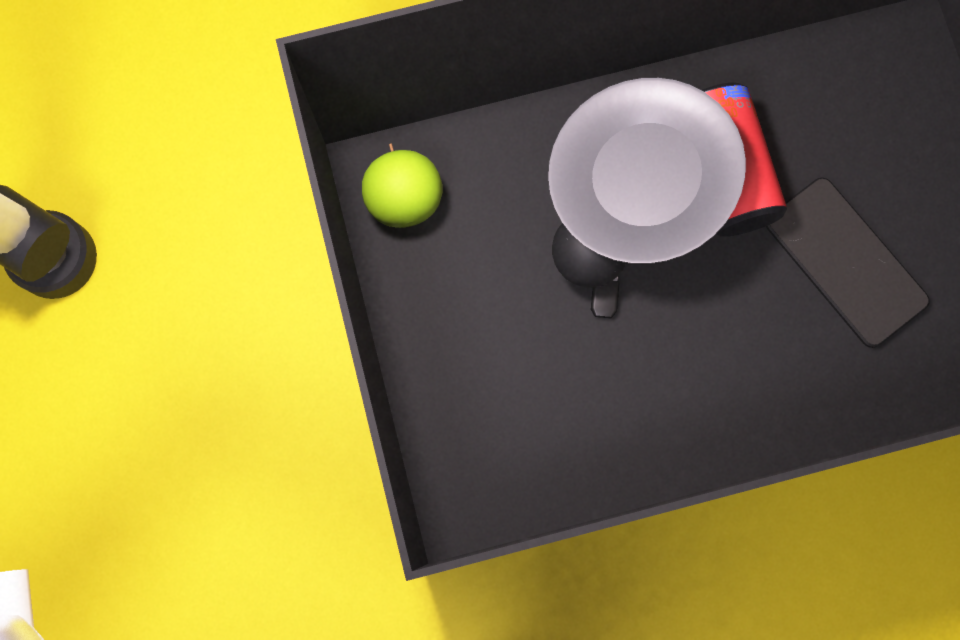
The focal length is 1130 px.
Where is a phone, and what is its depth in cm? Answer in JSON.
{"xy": [848, 263], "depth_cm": 101.0}
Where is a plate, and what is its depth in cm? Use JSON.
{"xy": [647, 170], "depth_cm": 96.1}
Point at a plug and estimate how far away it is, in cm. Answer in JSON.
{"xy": [605, 299], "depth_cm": 100.3}
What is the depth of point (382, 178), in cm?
96.6
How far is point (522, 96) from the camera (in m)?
1.05
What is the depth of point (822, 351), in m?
1.00
